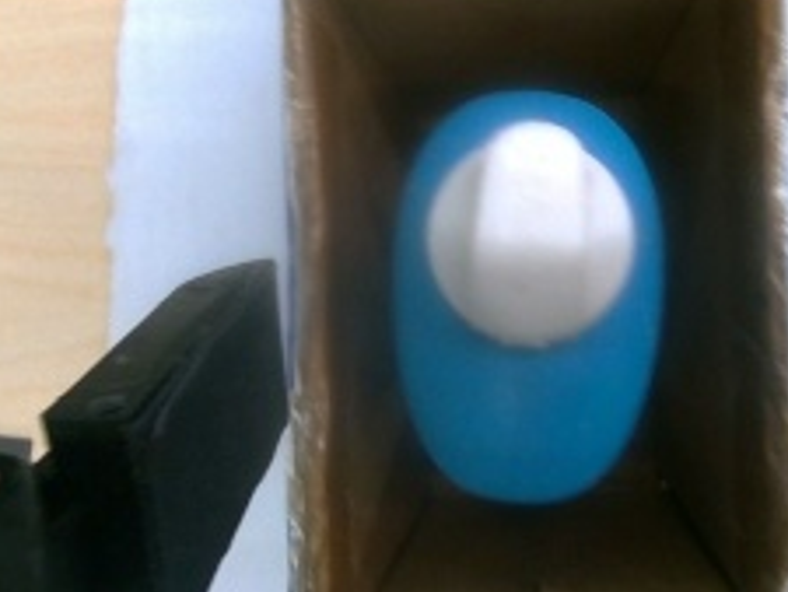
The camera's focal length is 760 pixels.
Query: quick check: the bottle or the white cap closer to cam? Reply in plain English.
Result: The white cap is closer.
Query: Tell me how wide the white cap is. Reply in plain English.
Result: The white cap: about 3.2 centimeters.
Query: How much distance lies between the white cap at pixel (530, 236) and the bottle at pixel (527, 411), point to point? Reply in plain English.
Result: I get 3.9 centimeters.
